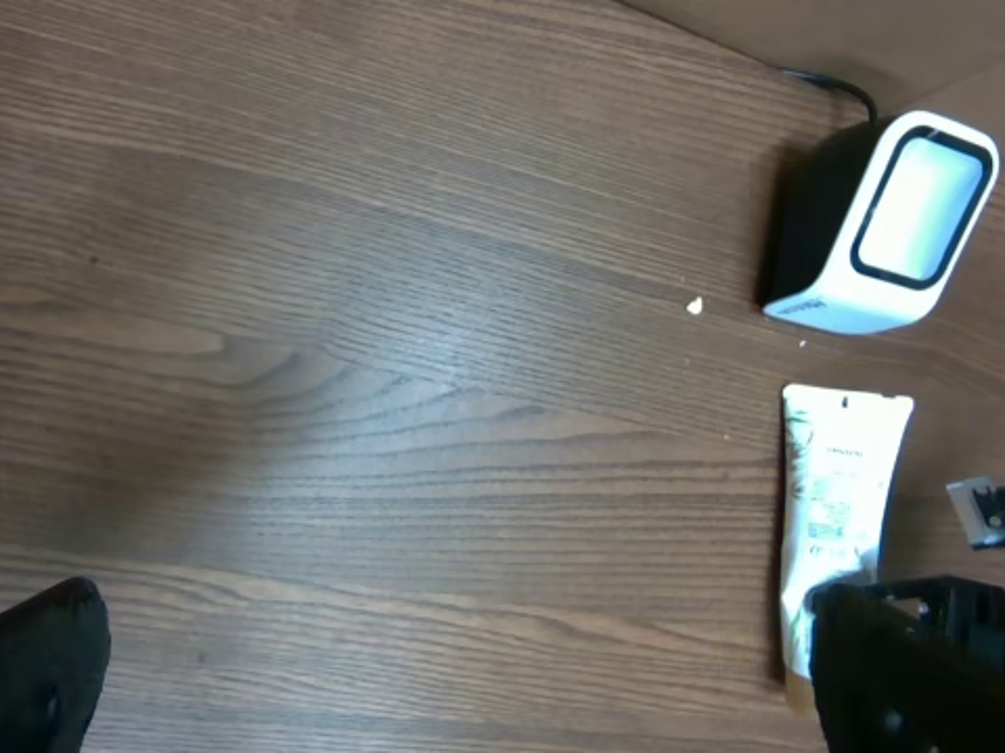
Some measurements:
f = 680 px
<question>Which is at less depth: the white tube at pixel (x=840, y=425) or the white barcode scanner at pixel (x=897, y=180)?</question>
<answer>the white barcode scanner</answer>
